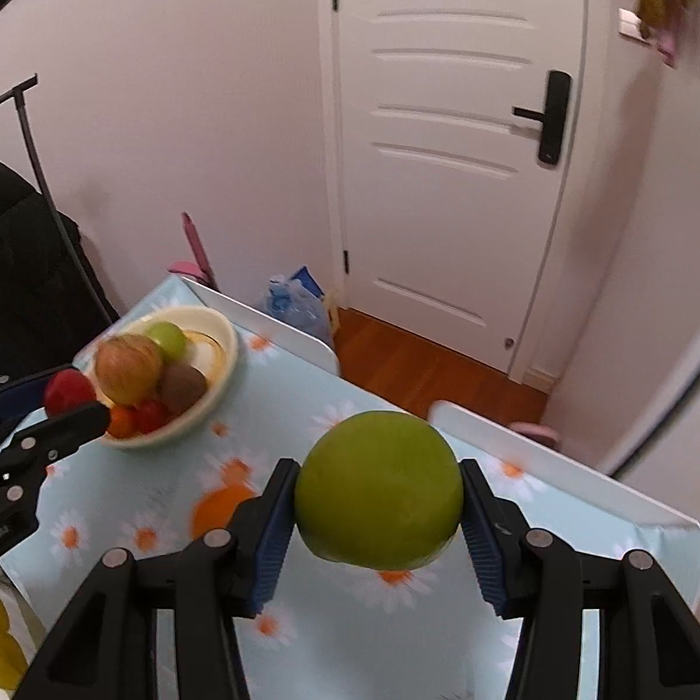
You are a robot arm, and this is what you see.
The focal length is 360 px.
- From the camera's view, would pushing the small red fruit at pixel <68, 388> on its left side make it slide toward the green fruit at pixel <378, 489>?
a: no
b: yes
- b: yes
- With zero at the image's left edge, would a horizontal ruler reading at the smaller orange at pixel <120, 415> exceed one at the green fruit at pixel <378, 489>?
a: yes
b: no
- b: no
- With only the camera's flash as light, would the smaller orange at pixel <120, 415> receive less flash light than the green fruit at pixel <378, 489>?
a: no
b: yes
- b: yes
